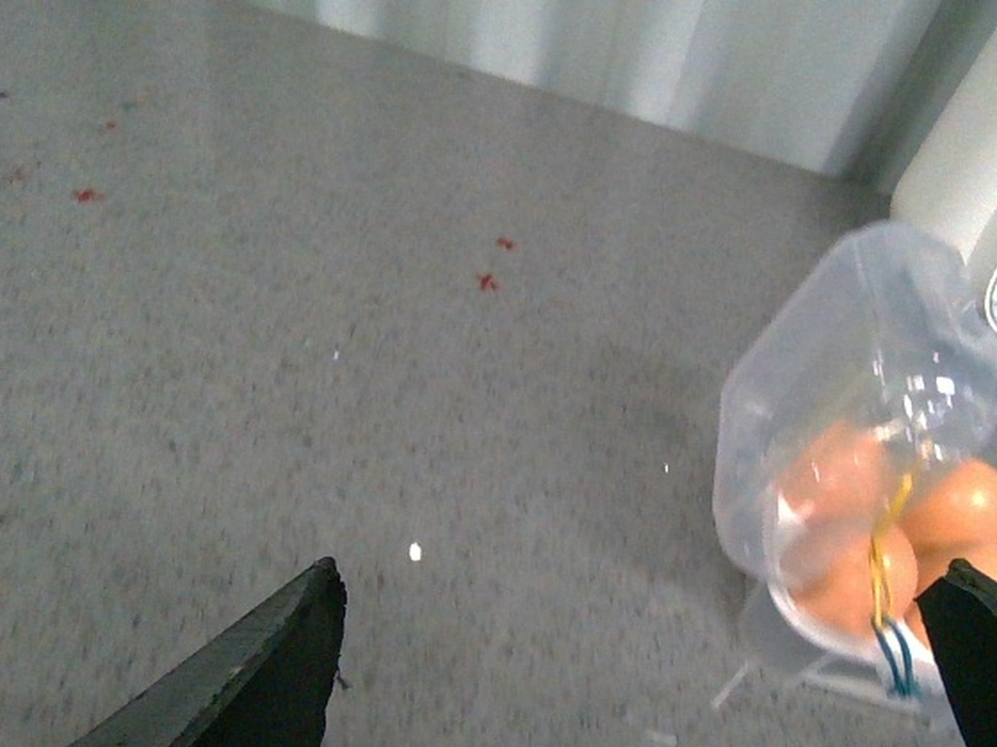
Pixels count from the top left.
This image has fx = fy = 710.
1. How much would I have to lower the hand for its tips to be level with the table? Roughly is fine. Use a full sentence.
To bring its tips level with the table, the hand must descend 127 mm.
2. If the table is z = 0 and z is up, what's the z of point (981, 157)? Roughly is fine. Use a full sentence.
Relative to the table, the height of point (981, 157) is 104 mm.
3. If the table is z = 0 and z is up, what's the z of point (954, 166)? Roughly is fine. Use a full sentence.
Measured up from the table, point (954, 166) is at 90 mm.
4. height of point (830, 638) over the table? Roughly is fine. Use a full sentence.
Relative to the table, the height of point (830, 638) is 32 mm.
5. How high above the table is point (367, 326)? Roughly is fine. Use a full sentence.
Measured up from the table, point (367, 326) is at 0 mm.
